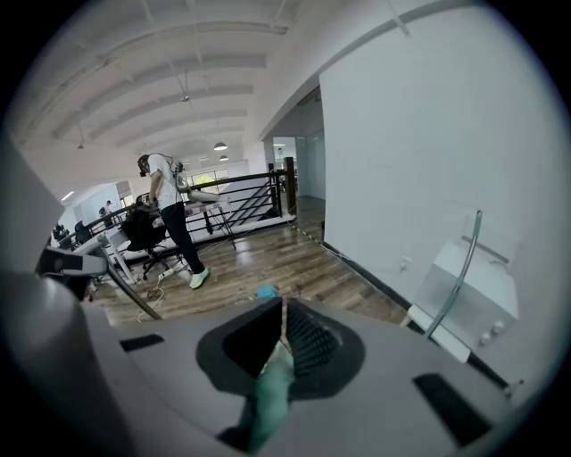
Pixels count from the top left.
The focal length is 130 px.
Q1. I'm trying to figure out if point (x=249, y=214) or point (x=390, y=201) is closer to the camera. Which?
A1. point (x=390, y=201)

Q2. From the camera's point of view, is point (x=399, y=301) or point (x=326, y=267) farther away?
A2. point (x=326, y=267)

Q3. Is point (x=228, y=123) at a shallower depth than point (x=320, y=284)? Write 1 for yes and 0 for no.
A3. 0

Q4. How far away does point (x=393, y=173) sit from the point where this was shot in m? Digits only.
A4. 0.77

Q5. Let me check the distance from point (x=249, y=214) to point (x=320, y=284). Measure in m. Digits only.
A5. 2.16

